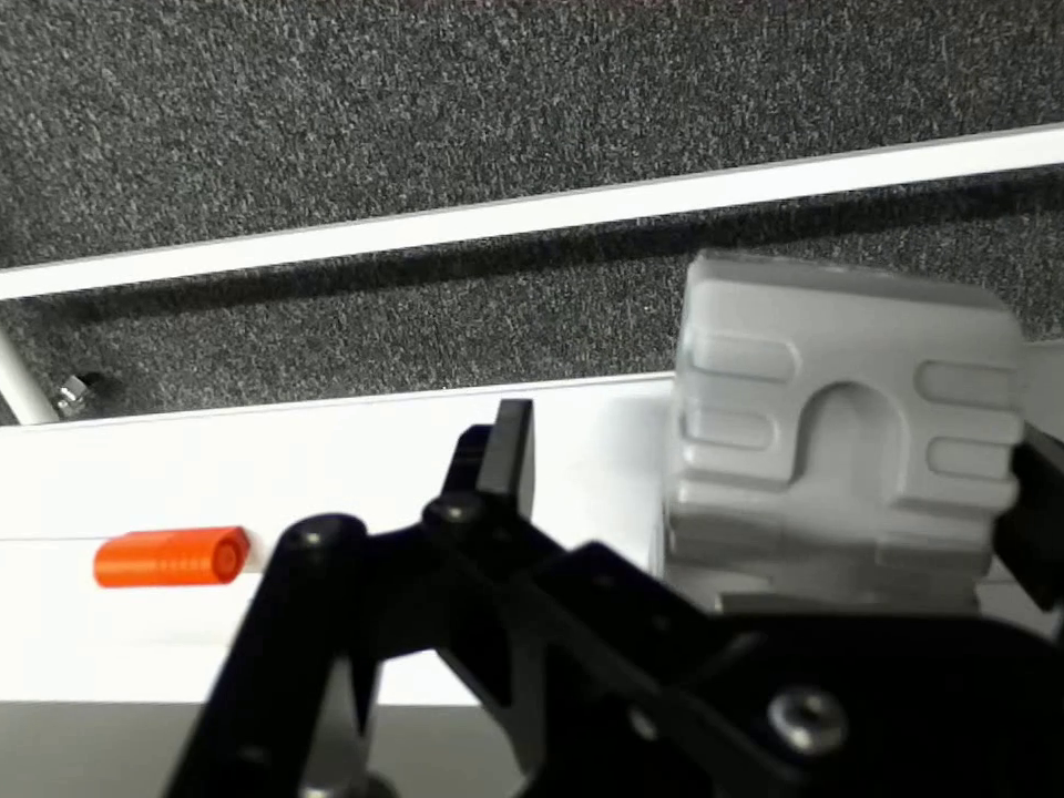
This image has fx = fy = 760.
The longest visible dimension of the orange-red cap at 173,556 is five centimetres.
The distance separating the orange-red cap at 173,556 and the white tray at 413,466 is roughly eight centimetres.
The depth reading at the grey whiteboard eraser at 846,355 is fourteen centimetres.
